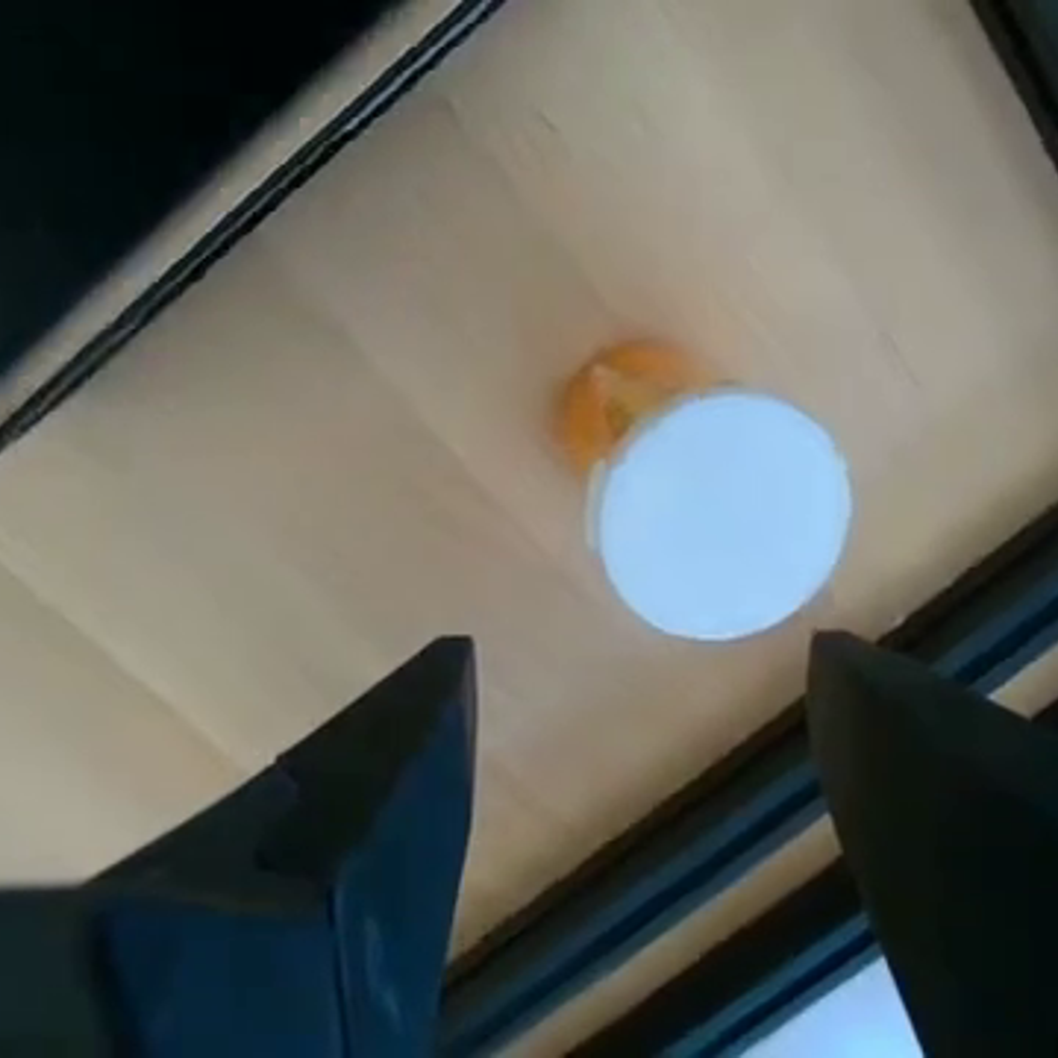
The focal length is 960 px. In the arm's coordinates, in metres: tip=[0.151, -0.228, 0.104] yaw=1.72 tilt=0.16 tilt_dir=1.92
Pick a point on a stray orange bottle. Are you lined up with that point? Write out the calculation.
Stray orange bottle: pixel (706, 515)
Where the gripper would land: (518, 444)
Offset right in the picture ≈ 0.022 m
Offset up in the picture ≈ 0.005 m (measured parallel to the ground, though from here the point appears below the landing spot)
Picture right, in the arm's axes = (cos(yaw), sin(yaw)) = (cos(1.72), sin(1.72)) = (-0.149, 0.989)
Picture up, in the arm's axes = (-sin(yaw), cos(yaw)) = (-0.989, -0.149)
Move = offset right × picture right + offset up × picture up = 0.022 × (-0.149, 0.989) + 0.005 × (-0.989, -0.149) = (-0.008, 0.021) m
Target = tip + move = (0.151, -0.228) + (-0.008, 0.021) = (0.143, -0.207) m
Length of the move = √((-0.008)² + 0.021²) = 0.022 m
Lined up (within 0.02 m)? 0.022 ≥ 0.02, so no
